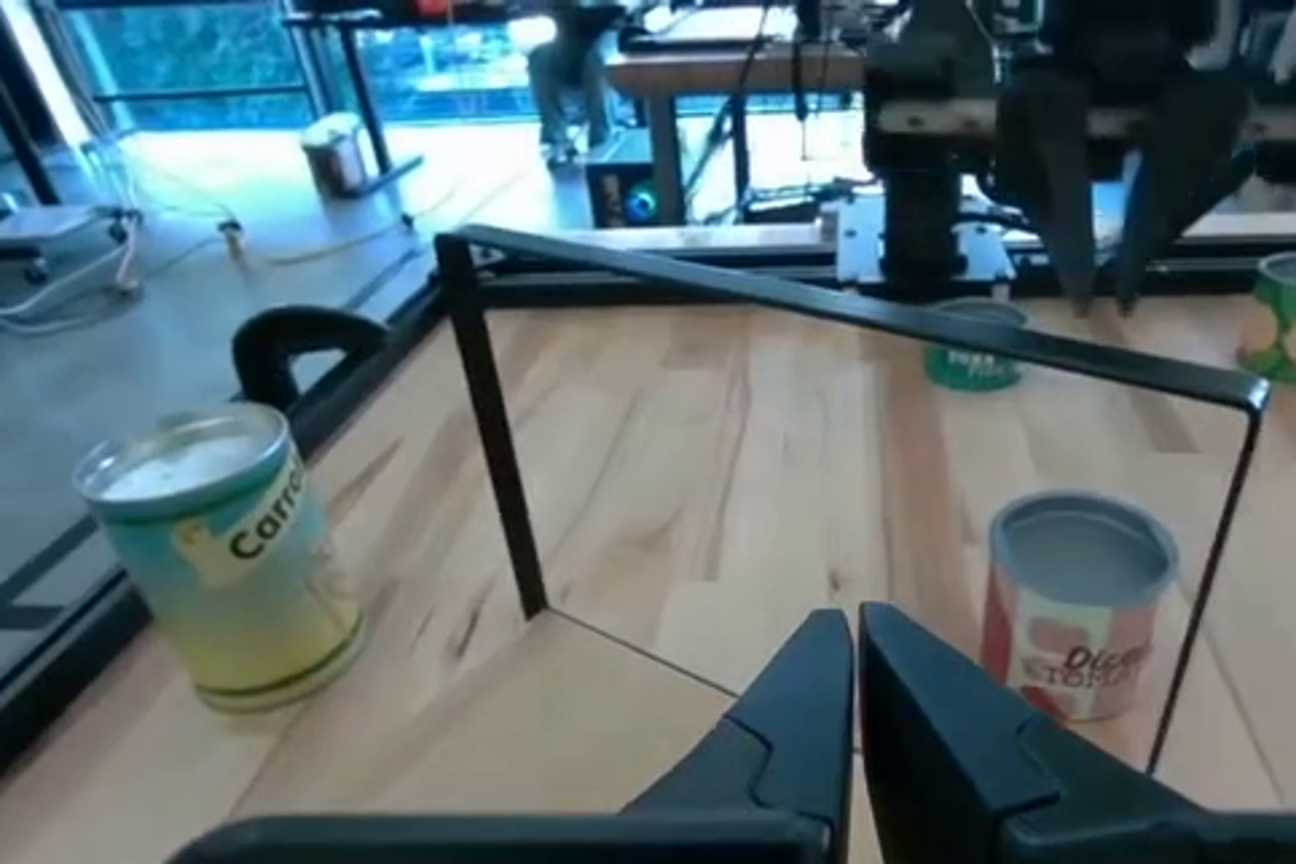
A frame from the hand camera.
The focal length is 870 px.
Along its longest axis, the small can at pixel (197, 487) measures 12 cm.
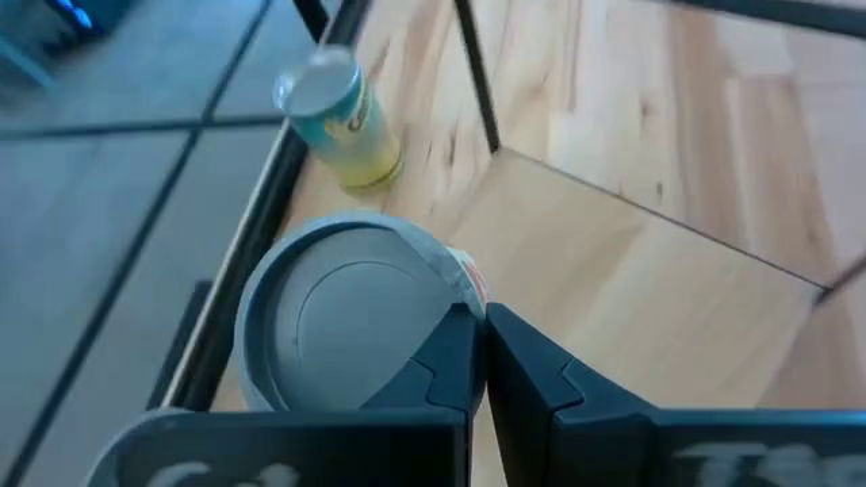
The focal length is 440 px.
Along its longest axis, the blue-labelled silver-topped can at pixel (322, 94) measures 11 cm.
